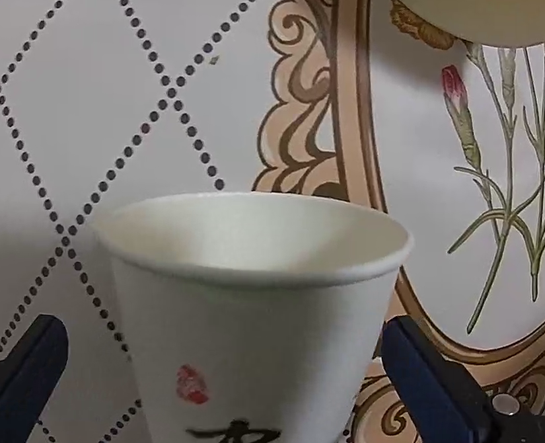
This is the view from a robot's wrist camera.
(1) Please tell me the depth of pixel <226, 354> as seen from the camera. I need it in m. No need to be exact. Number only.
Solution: 0.07
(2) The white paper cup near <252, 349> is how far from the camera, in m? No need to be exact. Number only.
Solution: 0.07
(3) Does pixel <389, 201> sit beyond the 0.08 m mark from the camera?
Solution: yes
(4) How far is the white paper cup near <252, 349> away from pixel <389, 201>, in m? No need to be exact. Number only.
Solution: 0.09
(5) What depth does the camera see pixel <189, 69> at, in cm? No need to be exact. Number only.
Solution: 12
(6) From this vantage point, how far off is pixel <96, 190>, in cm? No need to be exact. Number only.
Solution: 13
